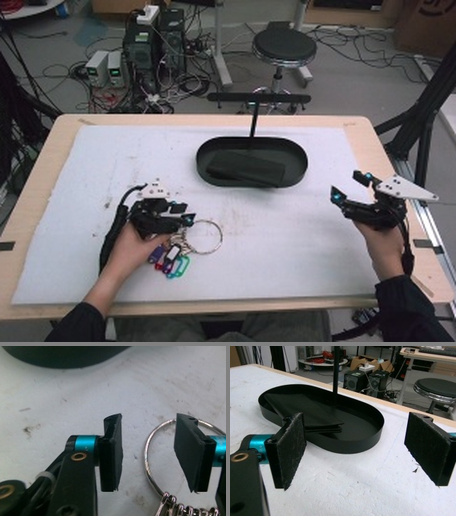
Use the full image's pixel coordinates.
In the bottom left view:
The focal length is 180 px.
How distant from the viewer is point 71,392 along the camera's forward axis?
17.3cm

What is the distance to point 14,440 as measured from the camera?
14.2cm

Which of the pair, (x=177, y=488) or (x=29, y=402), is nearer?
(x=177, y=488)

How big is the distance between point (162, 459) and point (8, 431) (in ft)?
0.407

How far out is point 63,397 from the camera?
168 mm

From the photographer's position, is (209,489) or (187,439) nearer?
(187,439)

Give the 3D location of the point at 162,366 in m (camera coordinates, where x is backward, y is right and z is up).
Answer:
(-0.206, 0.060, 0.079)

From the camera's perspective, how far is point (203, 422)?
15.9cm

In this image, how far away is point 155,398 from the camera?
175mm

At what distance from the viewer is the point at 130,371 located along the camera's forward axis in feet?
0.644

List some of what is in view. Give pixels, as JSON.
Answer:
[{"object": "large key ring", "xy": [152, 451]}]

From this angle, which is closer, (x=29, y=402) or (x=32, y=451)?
(x=32, y=451)

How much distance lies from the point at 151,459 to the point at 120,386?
8.6 cm

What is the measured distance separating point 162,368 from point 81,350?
95 millimetres

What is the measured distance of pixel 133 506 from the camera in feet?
0.389

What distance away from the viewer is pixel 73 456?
0.073 meters

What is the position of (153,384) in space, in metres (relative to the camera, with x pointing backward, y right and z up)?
(-0.186, 0.044, 0.050)
